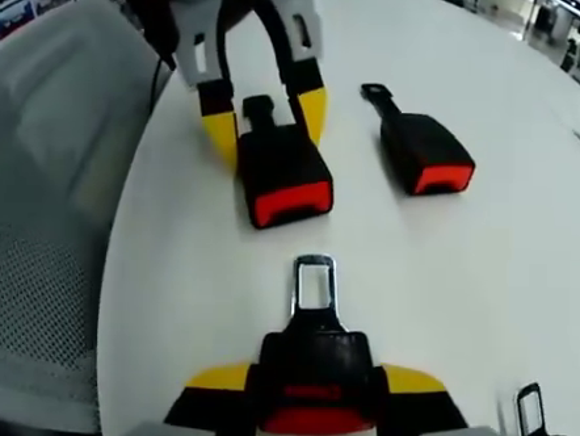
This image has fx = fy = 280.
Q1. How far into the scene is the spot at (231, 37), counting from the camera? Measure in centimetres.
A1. 42.6 centimetres

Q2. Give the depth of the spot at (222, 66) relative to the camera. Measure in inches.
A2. 6.0 inches

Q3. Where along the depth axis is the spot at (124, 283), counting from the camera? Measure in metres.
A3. 0.154 metres

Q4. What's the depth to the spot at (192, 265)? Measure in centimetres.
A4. 15.8 centimetres

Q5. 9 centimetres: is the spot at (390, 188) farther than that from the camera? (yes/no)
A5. Yes

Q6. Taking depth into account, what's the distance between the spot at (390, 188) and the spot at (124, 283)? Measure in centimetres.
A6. 19.0 centimetres

